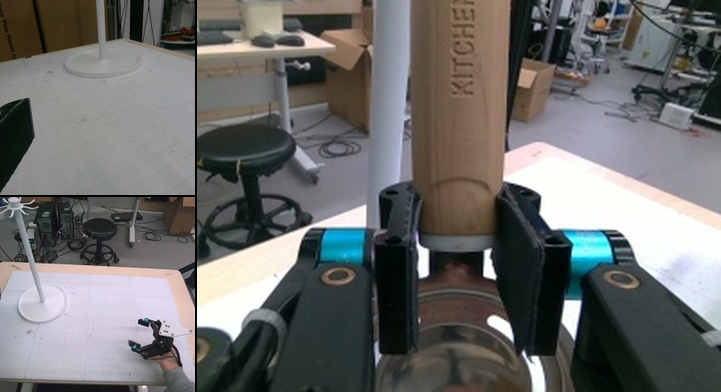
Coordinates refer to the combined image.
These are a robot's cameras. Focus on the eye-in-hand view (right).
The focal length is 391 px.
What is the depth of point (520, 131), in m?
2.69
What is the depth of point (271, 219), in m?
1.52
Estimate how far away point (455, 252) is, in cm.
10.4
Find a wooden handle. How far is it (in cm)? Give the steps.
Location: (457, 96)
Opposite edges: (412, 116), (505, 116)
Apparent size = 505 - 412 = 93 px
Actual size: about 2.3 cm
Distance = focal length * actual size / apparent size = 391 * 2.3 / 93 = 9.7 cm
